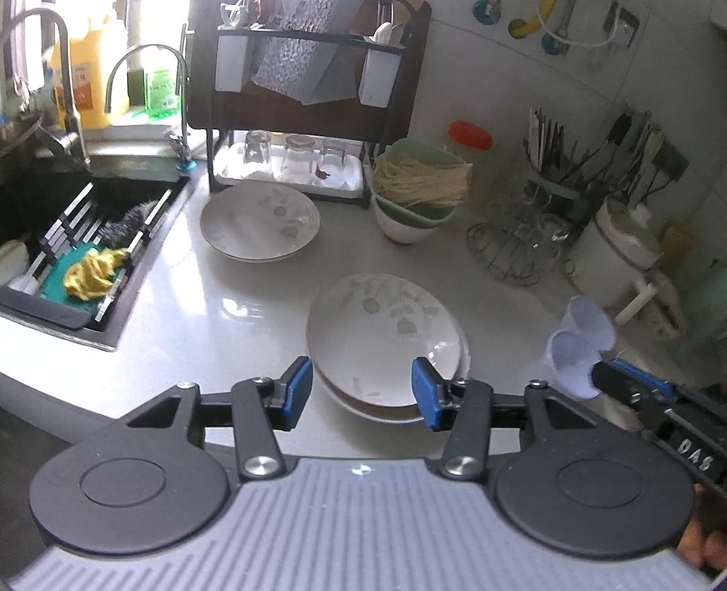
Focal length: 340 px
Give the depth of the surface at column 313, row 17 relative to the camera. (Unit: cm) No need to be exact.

About 36 centimetres.

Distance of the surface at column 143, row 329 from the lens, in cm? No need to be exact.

About 36 centimetres.

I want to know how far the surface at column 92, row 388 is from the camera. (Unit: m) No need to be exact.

About 0.29 metres.

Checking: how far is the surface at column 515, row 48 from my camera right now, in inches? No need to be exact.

About 20 inches.

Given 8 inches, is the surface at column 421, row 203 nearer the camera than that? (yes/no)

No.

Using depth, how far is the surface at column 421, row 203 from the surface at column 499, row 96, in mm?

About 333 millimetres.

